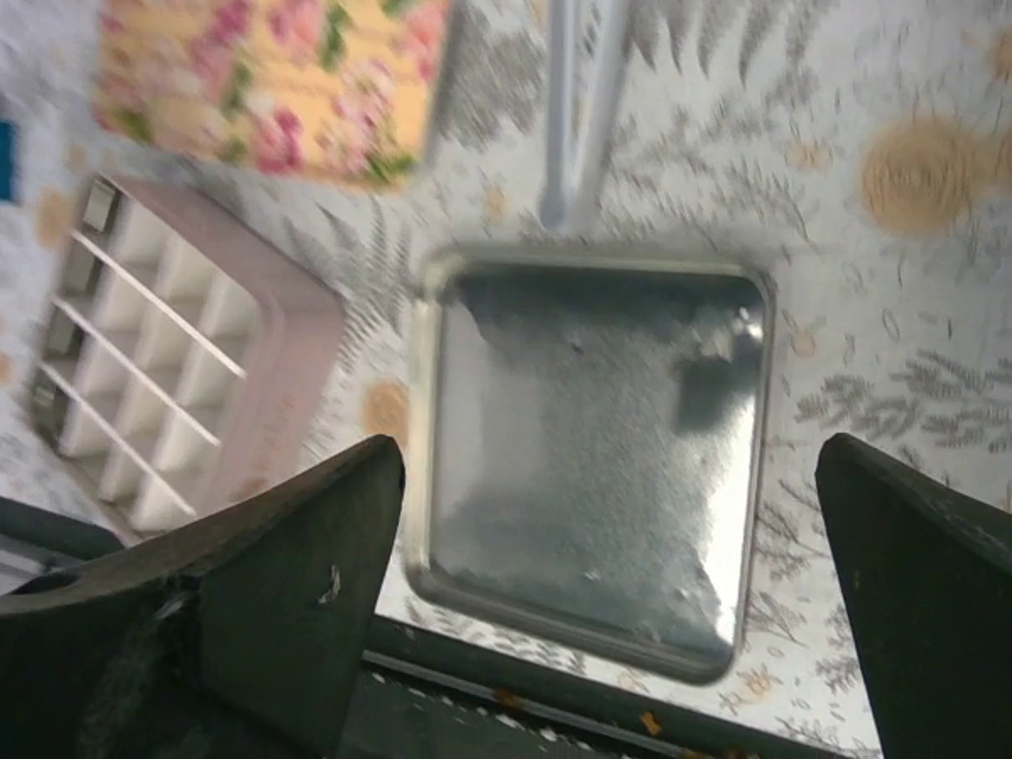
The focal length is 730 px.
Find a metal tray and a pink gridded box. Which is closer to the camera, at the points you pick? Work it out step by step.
Metal tray: at (593, 354), depth ≈ 34.4 cm
Pink gridded box: at (196, 327), depth ≈ 39.6 cm
Comparison: 34.4 < 39.6
Closer to the camera: metal tray
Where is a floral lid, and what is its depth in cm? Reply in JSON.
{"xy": [271, 44], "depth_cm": 42.9}
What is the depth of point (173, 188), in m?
0.451
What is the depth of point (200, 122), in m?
0.462
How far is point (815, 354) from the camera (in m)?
0.299
